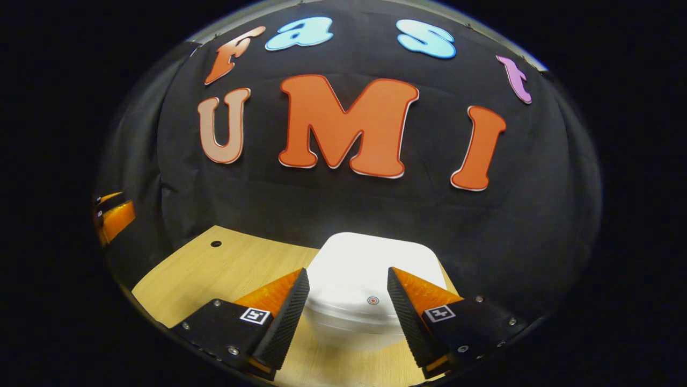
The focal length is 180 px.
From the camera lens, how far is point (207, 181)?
0.559m

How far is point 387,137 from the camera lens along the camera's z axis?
15.32 inches

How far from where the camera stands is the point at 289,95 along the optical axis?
349mm

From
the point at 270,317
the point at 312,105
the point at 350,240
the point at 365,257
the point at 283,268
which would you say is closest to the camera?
the point at 270,317

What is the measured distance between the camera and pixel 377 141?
0.397 metres

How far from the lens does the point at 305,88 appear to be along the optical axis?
339 mm

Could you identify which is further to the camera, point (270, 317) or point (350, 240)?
point (350, 240)

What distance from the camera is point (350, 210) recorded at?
1.727 ft

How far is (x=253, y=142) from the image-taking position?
1.435 ft

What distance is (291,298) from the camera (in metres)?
0.092

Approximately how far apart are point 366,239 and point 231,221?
0.663m

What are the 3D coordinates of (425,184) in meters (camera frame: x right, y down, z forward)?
(0.231, -0.047, 0.450)

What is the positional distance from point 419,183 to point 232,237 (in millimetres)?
795

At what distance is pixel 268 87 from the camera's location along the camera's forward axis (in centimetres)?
34.0

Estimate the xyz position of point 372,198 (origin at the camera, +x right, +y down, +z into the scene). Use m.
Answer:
(0.079, -0.002, 0.493)

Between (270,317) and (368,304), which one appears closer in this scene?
(270,317)

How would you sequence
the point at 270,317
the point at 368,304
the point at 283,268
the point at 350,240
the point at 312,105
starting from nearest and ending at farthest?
the point at 270,317
the point at 368,304
the point at 350,240
the point at 312,105
the point at 283,268

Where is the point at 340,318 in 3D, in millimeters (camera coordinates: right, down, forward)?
(-6, 157, 155)

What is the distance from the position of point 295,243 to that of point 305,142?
45.5cm

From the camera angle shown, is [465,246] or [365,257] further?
[465,246]

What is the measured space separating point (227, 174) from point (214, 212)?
0.297 m

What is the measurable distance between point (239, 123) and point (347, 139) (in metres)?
0.339

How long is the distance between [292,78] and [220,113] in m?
0.286
